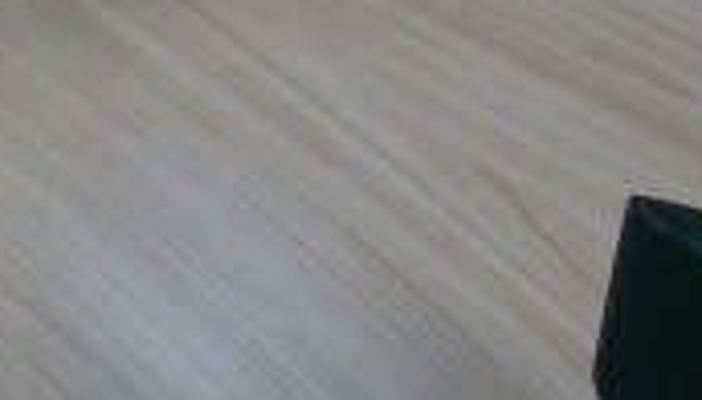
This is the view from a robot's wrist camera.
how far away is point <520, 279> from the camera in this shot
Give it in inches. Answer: approx. 7.8 inches
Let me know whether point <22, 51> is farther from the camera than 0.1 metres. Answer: yes
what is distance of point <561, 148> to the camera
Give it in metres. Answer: approx. 0.226 metres
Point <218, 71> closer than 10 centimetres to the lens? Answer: no
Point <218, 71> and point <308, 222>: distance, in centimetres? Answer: approx. 5.3 centimetres
